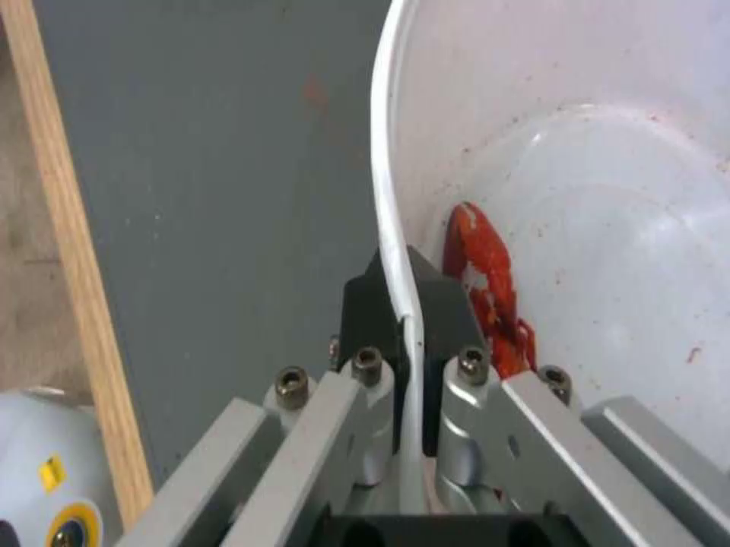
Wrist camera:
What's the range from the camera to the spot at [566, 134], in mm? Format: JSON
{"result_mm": 184}
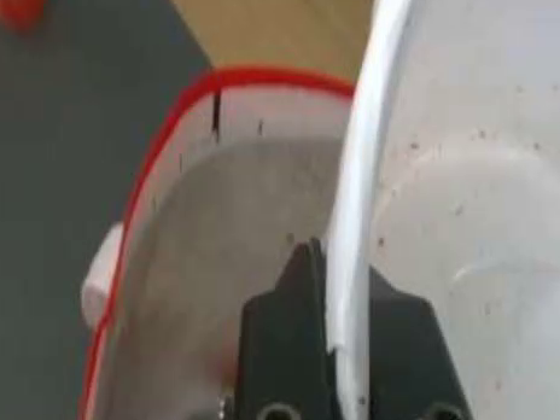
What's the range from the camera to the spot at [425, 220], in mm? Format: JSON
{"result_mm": 192}
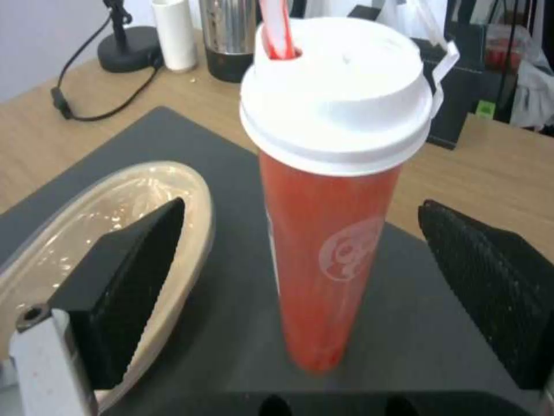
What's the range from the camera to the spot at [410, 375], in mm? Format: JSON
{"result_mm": 232}
